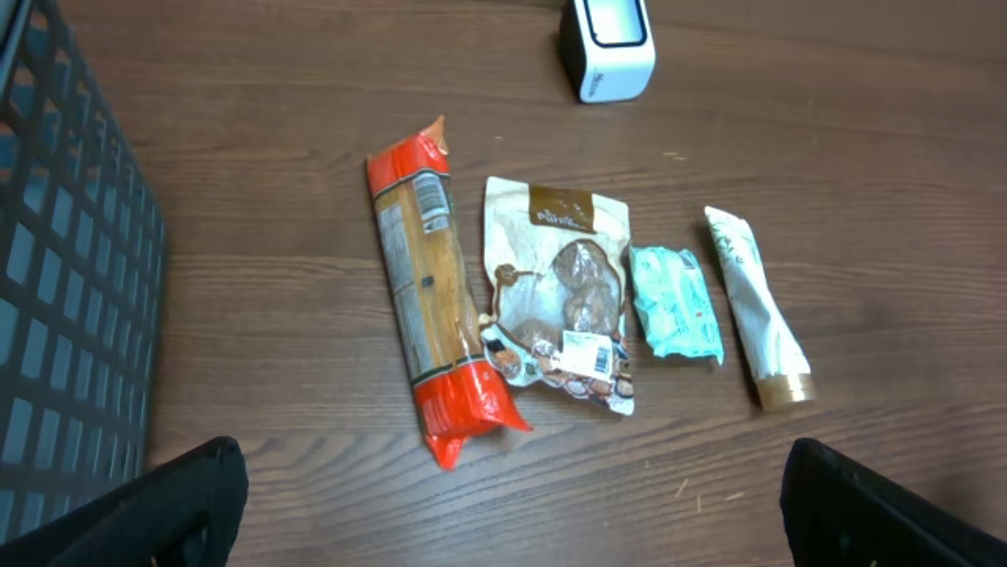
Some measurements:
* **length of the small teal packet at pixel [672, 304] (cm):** 11.3
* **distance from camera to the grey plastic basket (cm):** 27.0
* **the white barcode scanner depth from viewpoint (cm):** 56.4
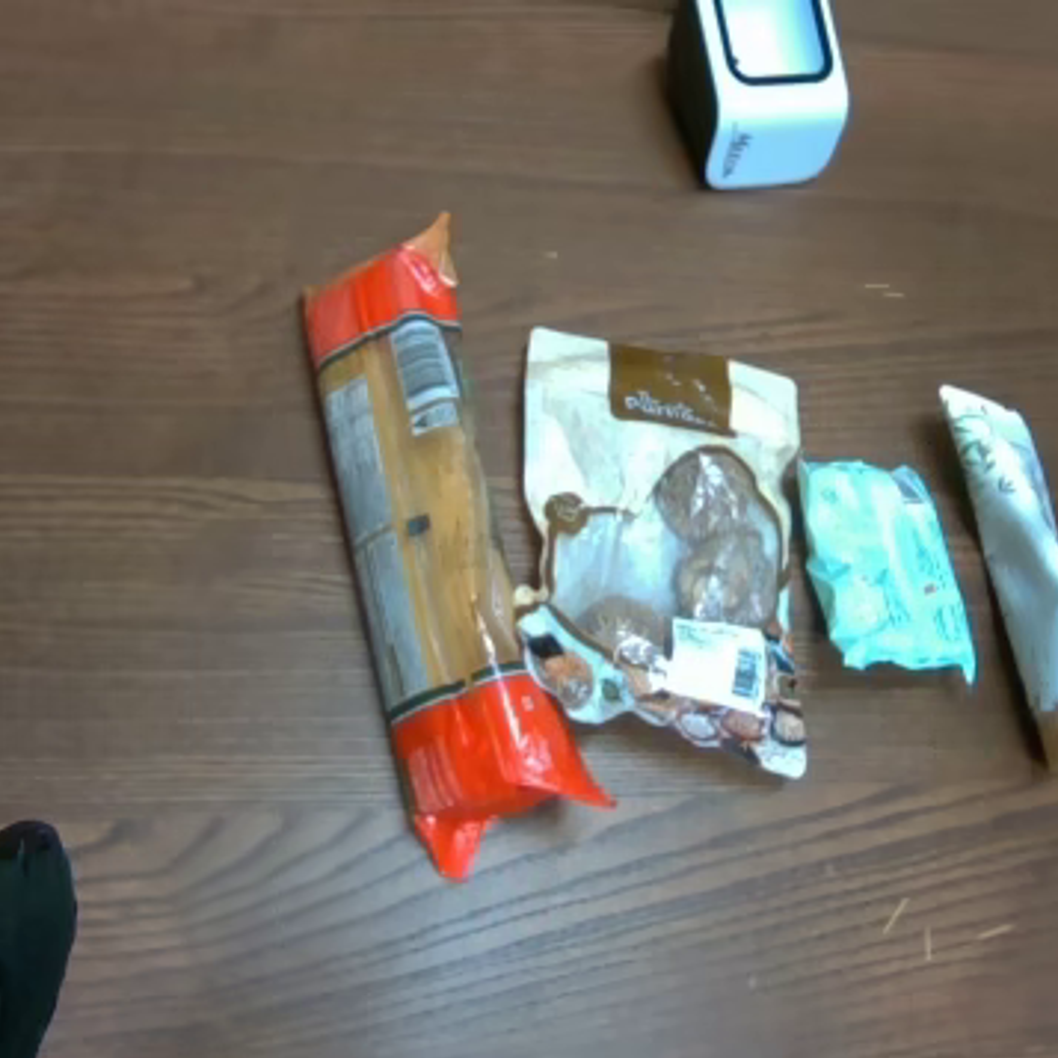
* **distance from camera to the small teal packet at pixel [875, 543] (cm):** 49.2
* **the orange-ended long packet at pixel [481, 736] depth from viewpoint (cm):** 38.9
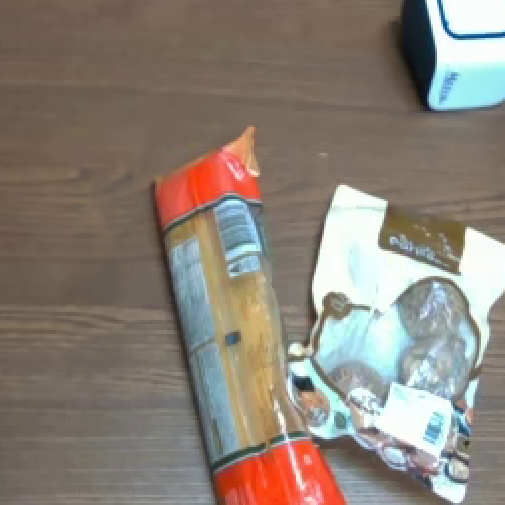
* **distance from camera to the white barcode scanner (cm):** 56.6
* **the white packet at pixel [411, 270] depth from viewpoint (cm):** 50.3
